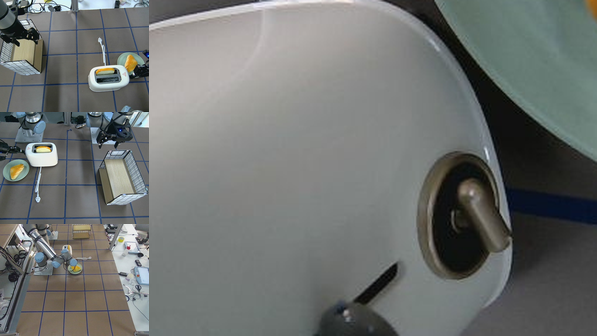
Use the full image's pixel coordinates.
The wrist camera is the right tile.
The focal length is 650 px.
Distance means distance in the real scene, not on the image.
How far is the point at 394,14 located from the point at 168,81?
0.244 ft

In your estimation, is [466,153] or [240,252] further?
[466,153]

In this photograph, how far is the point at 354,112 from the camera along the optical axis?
0.184m

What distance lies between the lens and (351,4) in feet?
0.718

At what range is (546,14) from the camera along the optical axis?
7.47 inches

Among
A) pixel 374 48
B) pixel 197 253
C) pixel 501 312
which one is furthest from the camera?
pixel 501 312

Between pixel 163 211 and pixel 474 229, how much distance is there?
0.097 m

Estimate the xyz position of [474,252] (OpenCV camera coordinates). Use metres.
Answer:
(0.032, 0.026, 0.204)

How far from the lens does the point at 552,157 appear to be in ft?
0.733

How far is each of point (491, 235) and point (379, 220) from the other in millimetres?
38

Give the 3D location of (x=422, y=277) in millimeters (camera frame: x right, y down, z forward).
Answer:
(15, 32, 194)

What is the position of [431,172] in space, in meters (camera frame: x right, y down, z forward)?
(0.017, 0.001, 0.194)

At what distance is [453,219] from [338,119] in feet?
0.158

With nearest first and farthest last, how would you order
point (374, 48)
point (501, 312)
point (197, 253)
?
point (197, 253)
point (374, 48)
point (501, 312)

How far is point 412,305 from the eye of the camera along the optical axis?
0.192 meters

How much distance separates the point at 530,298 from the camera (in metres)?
0.261

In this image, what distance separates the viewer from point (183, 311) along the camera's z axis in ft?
0.458

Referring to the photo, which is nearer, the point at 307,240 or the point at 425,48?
the point at 307,240

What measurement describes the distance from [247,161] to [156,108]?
33 millimetres

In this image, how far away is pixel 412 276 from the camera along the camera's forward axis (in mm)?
191

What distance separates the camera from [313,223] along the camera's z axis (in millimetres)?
166

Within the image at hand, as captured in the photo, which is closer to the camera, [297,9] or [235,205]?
[235,205]

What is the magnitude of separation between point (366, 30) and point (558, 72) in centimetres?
6.0
